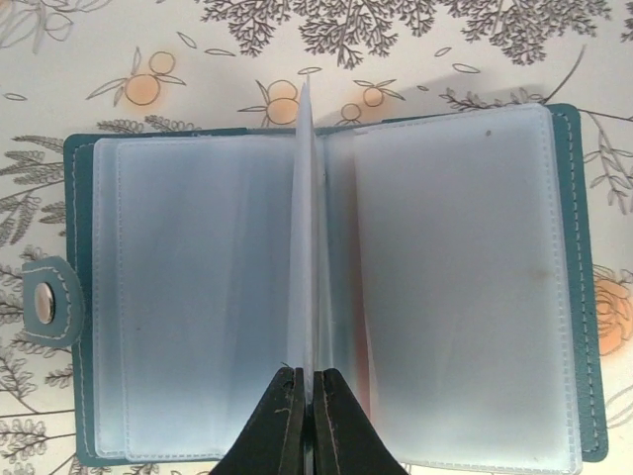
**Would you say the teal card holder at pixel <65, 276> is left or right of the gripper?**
Left.

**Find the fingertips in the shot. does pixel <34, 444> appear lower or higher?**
Lower.

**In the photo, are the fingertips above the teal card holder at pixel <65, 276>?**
No.

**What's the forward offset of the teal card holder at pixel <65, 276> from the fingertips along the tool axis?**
Approx. 0.036 m.

